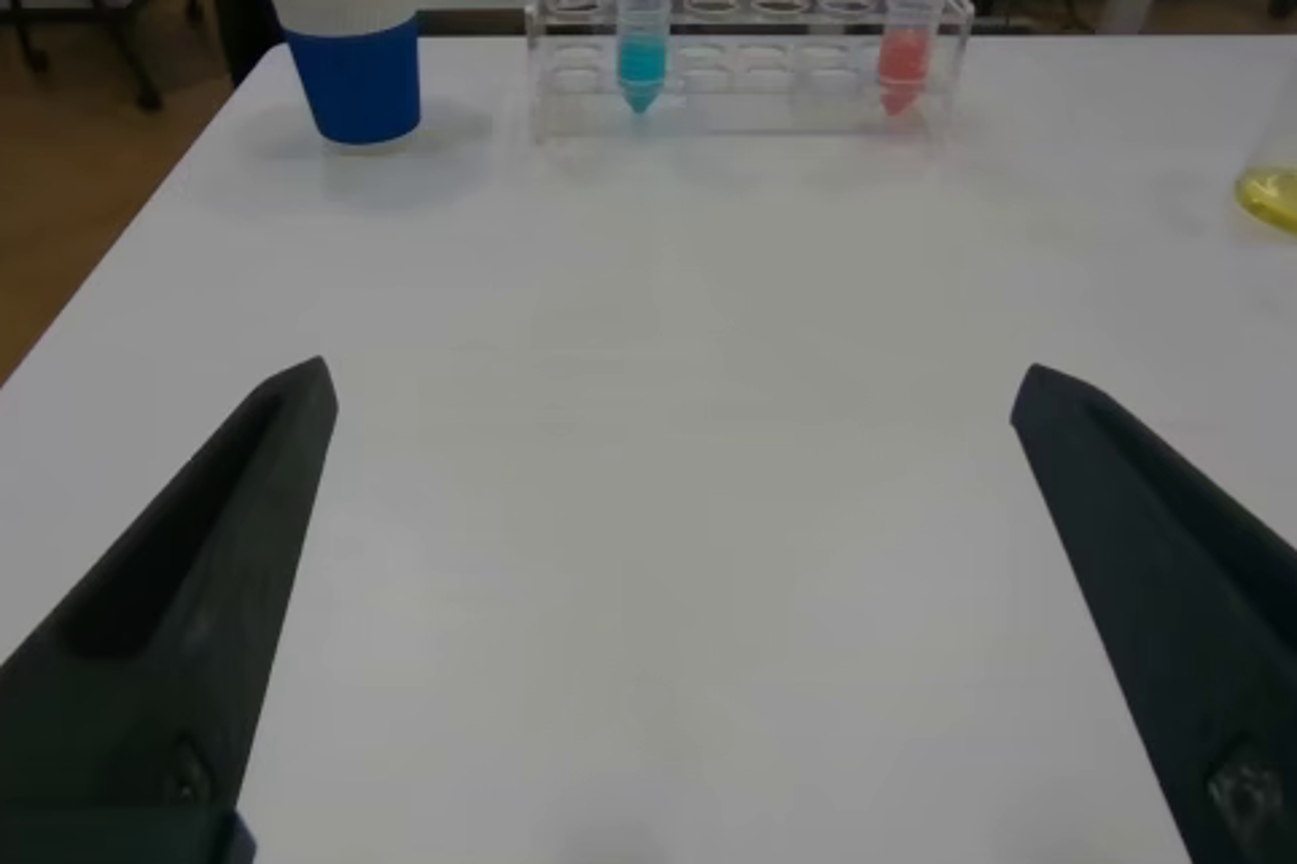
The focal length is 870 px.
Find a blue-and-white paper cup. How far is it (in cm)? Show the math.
Pixel: (356, 76)
Endpoints: (290, 47), (414, 44)
Size in pixels = √((414 - 290)² + (47 - 44)²) = 124 px
Physical size ≈ 6.3 cm
Depth = focal length · physical size / size in pixels = 870 · 6.3 / 124 = 44.2 cm
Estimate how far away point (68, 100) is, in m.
2.305
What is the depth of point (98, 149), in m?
2.089
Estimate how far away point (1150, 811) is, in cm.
22.4
